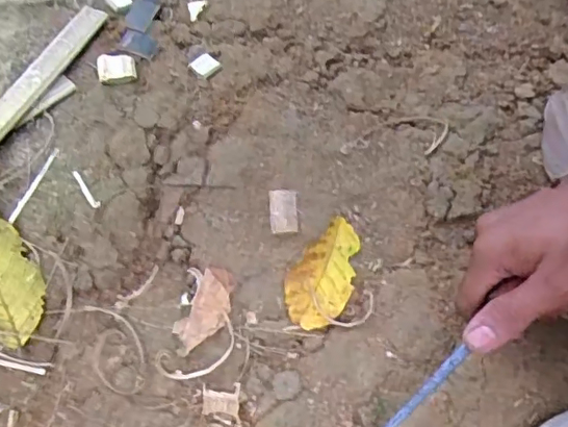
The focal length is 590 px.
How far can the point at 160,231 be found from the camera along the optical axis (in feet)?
1.477

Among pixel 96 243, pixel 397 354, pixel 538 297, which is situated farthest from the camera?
pixel 96 243

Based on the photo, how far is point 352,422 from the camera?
1.246 ft

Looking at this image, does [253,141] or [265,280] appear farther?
[253,141]

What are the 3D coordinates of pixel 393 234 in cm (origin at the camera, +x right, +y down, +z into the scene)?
(8.3, 1.6, 44.5)

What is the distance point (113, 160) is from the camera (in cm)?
47.2

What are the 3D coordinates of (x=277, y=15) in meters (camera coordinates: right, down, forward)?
(-0.006, -0.189, 0.562)

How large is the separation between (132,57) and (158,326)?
24.6 centimetres

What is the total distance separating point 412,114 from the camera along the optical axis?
49.4 cm

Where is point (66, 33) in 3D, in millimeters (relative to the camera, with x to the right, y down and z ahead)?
(-193, -159, 521)

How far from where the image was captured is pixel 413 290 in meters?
0.422

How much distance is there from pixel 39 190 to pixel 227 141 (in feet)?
0.500

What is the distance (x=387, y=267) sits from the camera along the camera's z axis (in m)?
0.436

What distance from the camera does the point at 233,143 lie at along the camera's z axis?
481 millimetres

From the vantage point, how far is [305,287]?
419mm

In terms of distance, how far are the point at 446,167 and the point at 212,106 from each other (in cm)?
20.2

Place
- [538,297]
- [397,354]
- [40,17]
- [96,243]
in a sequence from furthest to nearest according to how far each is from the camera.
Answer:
[40,17] → [96,243] → [397,354] → [538,297]

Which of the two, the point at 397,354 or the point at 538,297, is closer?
the point at 538,297

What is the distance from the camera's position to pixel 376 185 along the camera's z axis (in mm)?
461

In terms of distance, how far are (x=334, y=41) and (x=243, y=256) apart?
0.748ft

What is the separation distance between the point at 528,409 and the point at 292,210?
209 millimetres

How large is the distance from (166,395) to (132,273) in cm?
9.5

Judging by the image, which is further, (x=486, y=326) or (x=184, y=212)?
(x=184, y=212)
